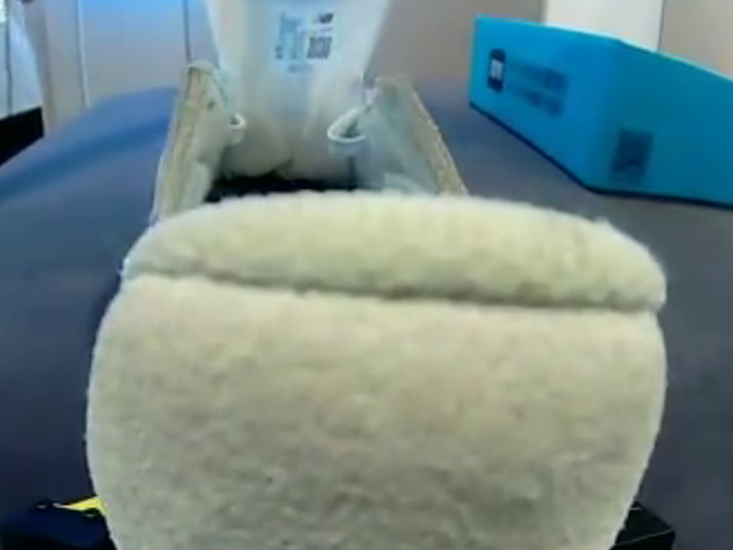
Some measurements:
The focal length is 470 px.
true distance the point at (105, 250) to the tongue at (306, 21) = 198 mm
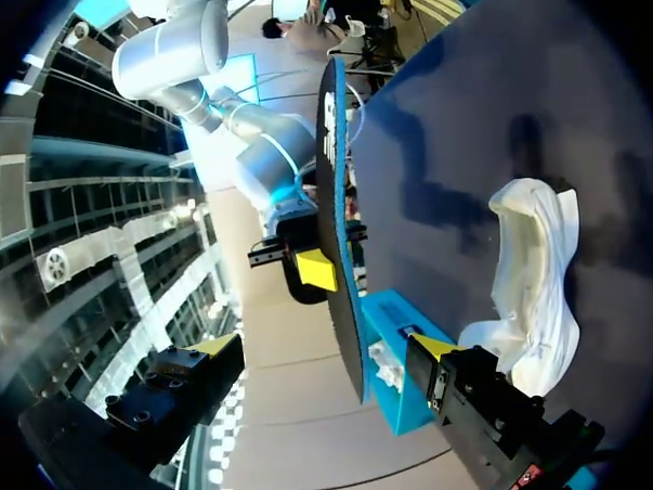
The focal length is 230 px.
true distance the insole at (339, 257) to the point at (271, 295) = 2681 mm
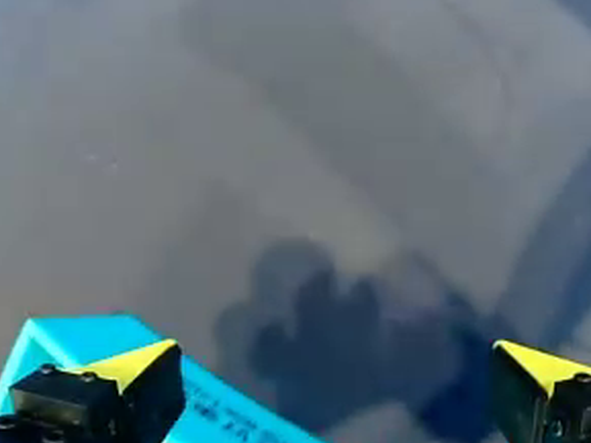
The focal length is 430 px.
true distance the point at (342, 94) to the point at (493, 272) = 211 mm
